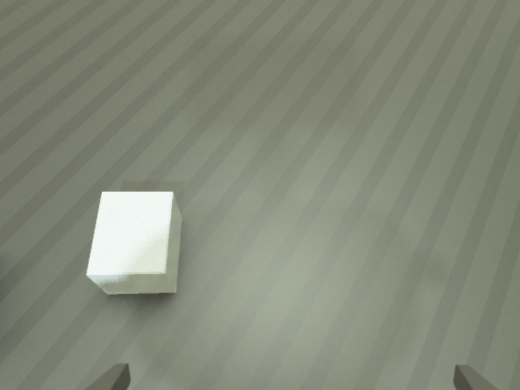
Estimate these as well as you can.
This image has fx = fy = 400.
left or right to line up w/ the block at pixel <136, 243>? left
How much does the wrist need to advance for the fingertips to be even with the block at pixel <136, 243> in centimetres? 7.7 centimetres
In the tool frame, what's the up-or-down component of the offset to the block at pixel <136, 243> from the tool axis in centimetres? up by 0.4 centimetres
